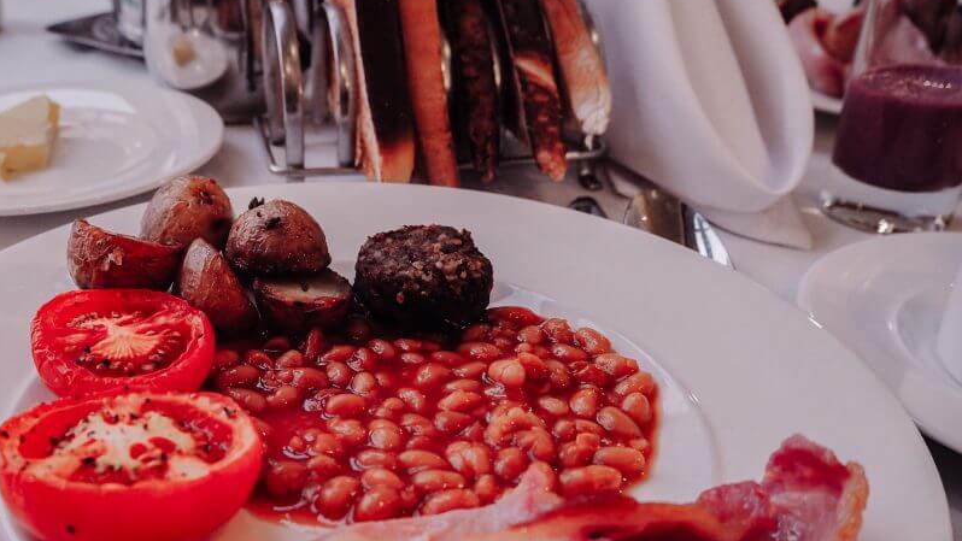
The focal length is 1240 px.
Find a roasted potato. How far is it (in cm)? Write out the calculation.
Location: (118, 259)
Edges: (66, 251), (177, 270)
Size in pixels = sqrt((177 - 66)^2 + (270 - 251)^2) = 113 px
Real size ≈ 3.3 cm
Depth = focal length * real size / size in pixels = 1240 * 3.3 / 113 = 36.2 cm
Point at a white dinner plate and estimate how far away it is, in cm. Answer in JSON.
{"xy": [76, 171], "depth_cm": 46.7}
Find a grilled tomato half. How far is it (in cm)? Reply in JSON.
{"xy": [127, 470], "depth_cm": 29.0}
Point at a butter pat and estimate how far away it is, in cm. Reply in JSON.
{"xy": [7, 141], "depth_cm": 45.9}
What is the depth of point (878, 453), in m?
0.304
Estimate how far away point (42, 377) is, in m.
0.336
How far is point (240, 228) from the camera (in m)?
0.376
